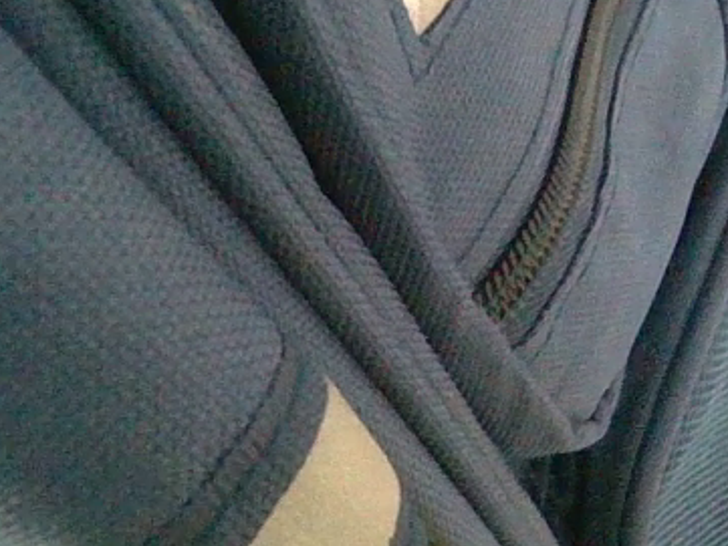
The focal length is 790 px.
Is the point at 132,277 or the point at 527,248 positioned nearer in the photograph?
the point at 132,277

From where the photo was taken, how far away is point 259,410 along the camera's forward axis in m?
0.062

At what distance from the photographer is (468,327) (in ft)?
0.397

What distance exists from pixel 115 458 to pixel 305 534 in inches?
0.62

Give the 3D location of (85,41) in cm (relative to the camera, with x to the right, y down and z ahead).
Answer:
(-2.6, -2.2, 7.5)

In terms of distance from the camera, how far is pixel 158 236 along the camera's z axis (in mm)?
61

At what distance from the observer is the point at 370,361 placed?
0.094m

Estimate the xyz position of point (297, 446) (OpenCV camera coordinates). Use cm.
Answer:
(-0.5, 1.4, 6.2)

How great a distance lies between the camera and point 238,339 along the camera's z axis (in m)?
0.063

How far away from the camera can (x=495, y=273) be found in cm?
13.7

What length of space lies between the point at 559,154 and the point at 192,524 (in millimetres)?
109

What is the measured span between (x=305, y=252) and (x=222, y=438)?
3.4cm

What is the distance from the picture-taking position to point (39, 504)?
5.4cm

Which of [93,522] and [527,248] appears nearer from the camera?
[93,522]

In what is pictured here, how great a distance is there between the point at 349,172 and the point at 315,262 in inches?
0.74

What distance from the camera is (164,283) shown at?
2.34 inches

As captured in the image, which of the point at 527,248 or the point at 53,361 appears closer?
the point at 53,361

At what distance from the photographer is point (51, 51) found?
0.072 meters

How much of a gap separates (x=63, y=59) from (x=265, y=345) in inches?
1.31

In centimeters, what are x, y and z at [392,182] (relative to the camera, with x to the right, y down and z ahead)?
(0.4, -1.2, 10.7)
